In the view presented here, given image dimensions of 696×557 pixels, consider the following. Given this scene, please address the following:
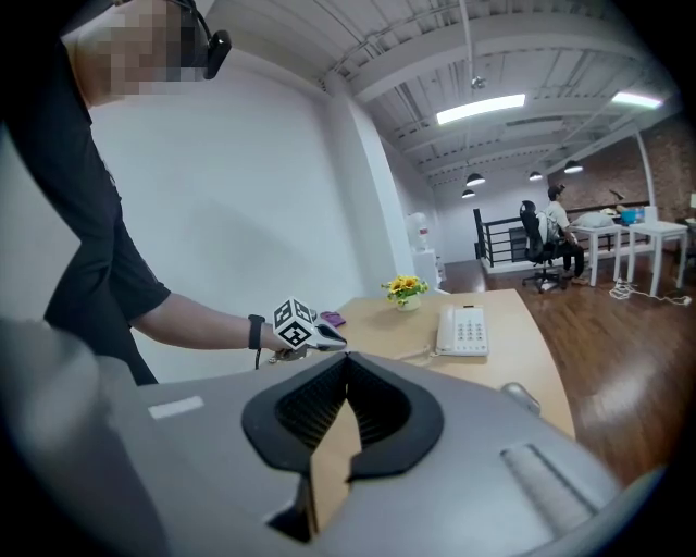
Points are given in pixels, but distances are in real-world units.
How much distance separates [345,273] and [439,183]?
5.69 metres

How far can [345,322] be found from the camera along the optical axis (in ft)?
2.76

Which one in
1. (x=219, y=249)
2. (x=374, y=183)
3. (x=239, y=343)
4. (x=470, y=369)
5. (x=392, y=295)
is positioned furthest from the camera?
(x=374, y=183)

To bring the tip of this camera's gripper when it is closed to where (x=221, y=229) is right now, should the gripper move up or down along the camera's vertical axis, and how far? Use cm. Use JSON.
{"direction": "up", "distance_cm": 25.0}

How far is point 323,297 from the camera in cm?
99.3

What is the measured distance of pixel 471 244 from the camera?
4720mm

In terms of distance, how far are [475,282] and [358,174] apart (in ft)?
8.73

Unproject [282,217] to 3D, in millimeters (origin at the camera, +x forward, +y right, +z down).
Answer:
(816, -358, -314)

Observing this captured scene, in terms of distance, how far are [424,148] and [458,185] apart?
2402 millimetres

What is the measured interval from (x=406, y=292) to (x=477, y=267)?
11.860 ft

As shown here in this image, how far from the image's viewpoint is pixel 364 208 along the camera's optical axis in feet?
4.09

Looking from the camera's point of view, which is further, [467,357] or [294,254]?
[294,254]

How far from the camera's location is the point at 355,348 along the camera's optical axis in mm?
610

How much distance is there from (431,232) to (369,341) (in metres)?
4.32

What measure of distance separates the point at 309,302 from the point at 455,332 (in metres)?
0.72

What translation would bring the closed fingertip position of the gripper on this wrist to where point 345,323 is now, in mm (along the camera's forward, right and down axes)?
(734, -14, 198)

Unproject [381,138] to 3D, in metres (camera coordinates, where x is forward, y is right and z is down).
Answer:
(2.246, 0.532, -2.285)

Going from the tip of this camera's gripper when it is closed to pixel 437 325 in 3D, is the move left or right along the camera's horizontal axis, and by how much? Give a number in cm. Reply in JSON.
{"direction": "right", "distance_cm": 35.7}

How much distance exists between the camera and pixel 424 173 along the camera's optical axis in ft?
12.97

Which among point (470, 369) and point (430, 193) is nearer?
point (470, 369)

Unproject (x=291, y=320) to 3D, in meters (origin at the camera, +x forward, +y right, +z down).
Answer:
(0.306, -0.112, 0.087)

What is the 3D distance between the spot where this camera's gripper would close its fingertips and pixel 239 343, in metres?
0.32

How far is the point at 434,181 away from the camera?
4.83 metres

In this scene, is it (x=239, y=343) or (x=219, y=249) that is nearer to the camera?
(x=239, y=343)

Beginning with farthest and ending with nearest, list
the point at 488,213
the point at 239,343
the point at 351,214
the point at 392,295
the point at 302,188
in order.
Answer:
the point at 488,213 > the point at 351,214 > the point at 302,188 > the point at 392,295 > the point at 239,343

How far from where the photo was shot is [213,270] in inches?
21.41

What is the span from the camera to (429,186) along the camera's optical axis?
4.86 metres
